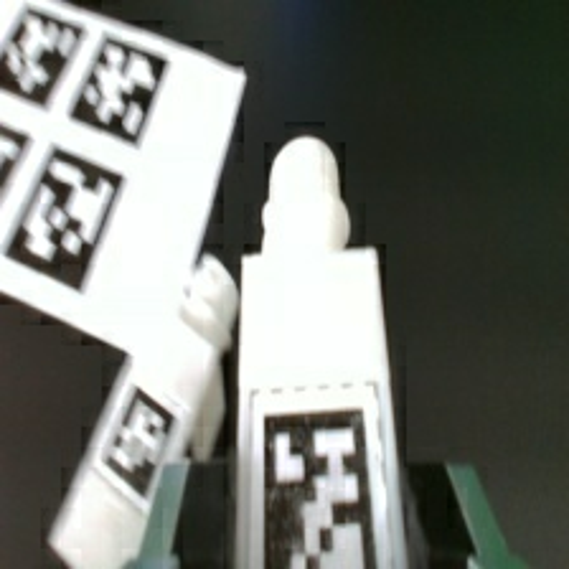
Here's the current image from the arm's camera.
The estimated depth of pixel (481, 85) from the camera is 27.4 centimeters.
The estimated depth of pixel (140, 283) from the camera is 20.6 centimeters.
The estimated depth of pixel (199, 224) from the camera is 22.1 centimeters.
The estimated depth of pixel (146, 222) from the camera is 21.9 centimeters.
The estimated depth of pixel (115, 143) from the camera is 23.8 centimeters.
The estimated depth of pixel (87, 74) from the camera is 25.7 centimeters.
